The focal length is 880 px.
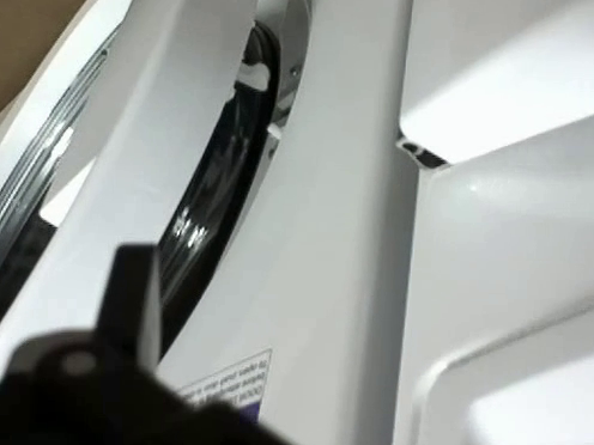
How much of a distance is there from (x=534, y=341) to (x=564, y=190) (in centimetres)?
4.7

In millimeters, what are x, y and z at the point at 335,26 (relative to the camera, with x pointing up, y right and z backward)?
(97, 19, -431)

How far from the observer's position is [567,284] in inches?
8.73

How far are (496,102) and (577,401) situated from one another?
77 mm

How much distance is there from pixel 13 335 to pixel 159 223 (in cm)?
7.9

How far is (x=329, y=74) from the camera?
0.405 m

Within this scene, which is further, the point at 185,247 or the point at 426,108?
the point at 185,247

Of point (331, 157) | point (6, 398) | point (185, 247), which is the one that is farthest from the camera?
point (185, 247)

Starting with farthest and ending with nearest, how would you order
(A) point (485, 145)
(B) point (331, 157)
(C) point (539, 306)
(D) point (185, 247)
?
(D) point (185, 247) → (B) point (331, 157) → (A) point (485, 145) → (C) point (539, 306)

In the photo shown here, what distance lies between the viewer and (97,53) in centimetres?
74.1

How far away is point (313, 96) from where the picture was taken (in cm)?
40.7

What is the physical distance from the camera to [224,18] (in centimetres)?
41.8

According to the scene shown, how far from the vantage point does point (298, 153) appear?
385mm

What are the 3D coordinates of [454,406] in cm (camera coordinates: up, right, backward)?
(-4.6, 3.9, -22.6)

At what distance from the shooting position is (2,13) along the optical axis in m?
1.262

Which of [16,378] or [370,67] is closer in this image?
[16,378]

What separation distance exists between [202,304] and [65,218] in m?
0.070

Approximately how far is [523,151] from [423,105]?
3.3 centimetres

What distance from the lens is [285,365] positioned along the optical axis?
0.992ft

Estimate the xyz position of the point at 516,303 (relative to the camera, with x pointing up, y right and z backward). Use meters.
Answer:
(-0.020, 0.055, -0.231)

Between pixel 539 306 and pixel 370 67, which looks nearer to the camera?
pixel 539 306

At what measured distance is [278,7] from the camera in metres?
0.508

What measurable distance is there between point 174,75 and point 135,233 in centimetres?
7.4
